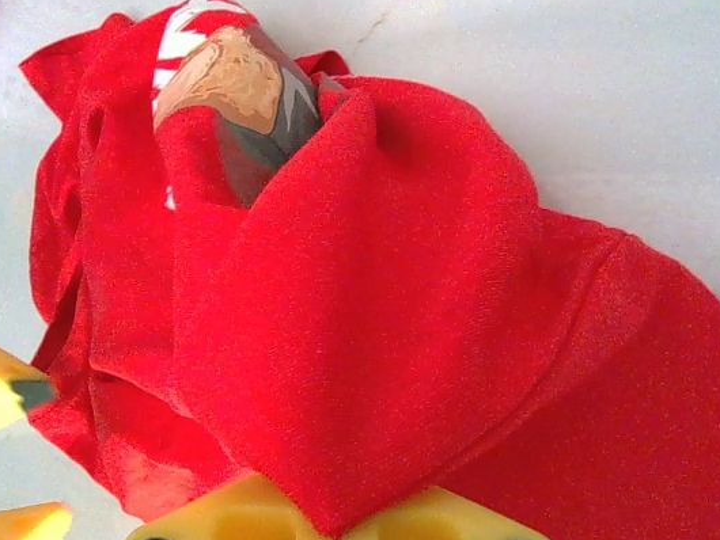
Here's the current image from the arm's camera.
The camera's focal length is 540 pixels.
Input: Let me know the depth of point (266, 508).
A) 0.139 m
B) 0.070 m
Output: B
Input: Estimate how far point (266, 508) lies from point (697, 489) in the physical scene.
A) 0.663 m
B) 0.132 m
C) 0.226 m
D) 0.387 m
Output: B
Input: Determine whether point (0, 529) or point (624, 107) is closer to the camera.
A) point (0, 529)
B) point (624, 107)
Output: A
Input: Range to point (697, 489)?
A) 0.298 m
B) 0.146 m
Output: B
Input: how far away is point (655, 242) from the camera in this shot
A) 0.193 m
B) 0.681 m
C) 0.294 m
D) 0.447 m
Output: A
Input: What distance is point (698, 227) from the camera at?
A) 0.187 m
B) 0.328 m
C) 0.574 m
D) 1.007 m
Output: A
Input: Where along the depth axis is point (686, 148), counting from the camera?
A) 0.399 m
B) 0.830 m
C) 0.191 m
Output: C
